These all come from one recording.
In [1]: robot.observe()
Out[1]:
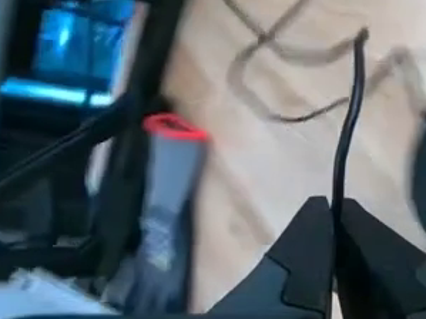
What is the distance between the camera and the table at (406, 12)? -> 8.4 in
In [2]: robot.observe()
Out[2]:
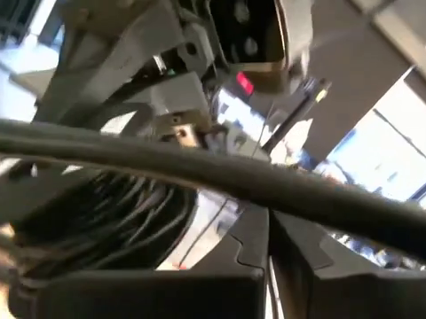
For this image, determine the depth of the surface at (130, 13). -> 5.0 in
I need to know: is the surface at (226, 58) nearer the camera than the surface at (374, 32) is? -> yes
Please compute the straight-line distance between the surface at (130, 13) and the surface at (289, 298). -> 5.0 in
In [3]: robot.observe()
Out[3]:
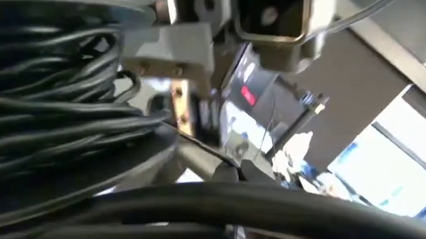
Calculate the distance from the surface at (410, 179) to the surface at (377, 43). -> 73.7 in
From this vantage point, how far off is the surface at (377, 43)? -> 113.8 in
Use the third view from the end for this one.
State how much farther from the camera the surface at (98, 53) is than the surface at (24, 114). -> 16.7 in
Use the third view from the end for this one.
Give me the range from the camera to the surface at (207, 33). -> 16.5 in
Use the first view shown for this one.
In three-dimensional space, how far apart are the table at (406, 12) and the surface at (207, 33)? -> 9.2 in
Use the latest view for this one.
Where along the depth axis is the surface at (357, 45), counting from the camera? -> 115.0 in
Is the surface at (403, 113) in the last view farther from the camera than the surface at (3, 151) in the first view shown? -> yes
